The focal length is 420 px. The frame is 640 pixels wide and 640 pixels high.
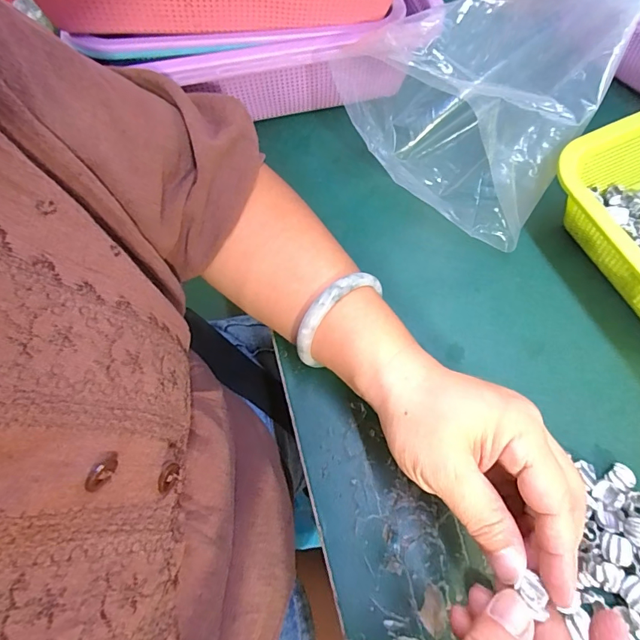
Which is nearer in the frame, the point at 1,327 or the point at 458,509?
the point at 1,327

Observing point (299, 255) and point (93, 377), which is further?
point (299, 255)

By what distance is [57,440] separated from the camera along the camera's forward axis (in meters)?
0.17

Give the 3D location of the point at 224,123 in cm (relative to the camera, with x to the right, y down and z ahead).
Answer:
(-5.8, -12.4, 25.6)

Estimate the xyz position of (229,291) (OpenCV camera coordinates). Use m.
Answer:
(-0.058, -0.022, 0.289)

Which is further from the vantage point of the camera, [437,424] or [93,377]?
[437,424]

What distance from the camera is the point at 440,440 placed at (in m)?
0.20

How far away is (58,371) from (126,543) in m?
0.07

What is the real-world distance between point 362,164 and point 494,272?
0.15 meters

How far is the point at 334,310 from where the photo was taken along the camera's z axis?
24.4cm

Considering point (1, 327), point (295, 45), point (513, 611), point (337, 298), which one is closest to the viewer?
point (1, 327)

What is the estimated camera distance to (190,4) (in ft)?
0.92

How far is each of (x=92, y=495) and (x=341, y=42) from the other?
1.067 feet

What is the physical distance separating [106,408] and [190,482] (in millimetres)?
103

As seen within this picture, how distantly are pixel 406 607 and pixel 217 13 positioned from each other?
15.77 inches

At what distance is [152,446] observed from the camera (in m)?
0.20

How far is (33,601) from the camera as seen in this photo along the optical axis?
16.3 centimetres

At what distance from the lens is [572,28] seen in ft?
1.05

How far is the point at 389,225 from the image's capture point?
0.34 m

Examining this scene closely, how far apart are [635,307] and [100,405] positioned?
337 millimetres

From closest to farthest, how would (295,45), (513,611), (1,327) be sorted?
(1,327) → (513,611) → (295,45)

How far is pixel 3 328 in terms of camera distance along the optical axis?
15.9 cm

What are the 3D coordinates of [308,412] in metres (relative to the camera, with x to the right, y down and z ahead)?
(-0.005, 0.058, 0.292)
